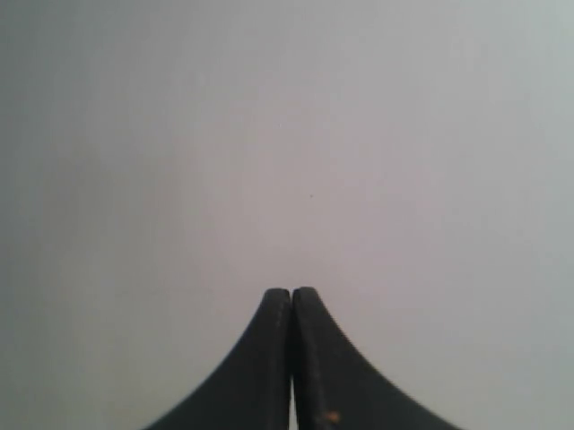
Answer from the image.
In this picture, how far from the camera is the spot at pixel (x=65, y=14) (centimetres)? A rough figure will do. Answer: The depth is 35 cm.
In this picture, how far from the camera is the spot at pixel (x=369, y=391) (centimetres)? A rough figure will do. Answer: The depth is 7 cm.
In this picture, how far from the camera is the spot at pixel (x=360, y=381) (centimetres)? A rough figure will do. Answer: The depth is 7 cm.
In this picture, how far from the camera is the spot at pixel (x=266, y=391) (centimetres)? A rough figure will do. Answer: The depth is 7 cm.
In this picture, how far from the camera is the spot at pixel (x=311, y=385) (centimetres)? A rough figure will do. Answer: The depth is 7 cm.
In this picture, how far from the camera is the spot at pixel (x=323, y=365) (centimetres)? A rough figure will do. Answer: The depth is 8 cm.
